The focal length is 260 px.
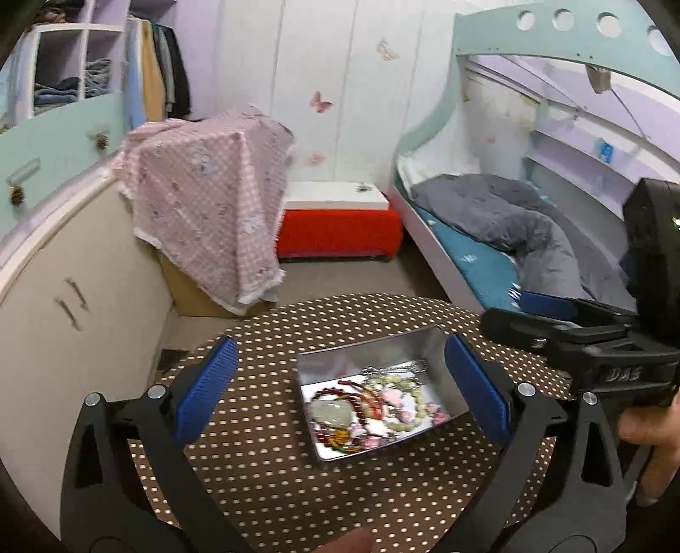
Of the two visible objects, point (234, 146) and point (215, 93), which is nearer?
point (234, 146)

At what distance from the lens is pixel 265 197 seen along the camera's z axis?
1028mm

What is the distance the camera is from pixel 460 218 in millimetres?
1129

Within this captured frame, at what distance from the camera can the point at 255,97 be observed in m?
1.170

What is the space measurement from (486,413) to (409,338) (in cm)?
16.8

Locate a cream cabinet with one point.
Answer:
(63, 319)

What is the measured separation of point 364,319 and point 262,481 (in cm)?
22.4

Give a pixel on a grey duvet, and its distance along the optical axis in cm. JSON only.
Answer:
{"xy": [510, 229], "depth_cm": 96.3}

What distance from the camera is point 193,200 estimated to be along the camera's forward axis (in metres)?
0.762

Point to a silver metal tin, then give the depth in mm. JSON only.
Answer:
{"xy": [429, 345], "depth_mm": 250}

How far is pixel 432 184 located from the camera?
51.65 inches

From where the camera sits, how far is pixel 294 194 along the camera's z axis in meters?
1.374

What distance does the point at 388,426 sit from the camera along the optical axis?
21.0 cm

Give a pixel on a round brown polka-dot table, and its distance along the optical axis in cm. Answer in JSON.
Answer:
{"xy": [264, 446], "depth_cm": 18.6}

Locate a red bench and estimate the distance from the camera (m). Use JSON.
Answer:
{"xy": [340, 229], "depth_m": 1.382}

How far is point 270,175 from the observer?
3.645 feet

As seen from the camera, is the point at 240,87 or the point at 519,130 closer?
the point at 240,87

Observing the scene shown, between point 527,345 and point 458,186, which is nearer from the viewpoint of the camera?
point 527,345

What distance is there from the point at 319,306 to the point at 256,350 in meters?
0.103

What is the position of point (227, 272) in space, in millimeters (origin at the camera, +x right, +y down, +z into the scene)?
(-421, 32, 911)

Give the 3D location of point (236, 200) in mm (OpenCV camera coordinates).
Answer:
(-334, -201, 777)

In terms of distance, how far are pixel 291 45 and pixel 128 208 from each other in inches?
44.48
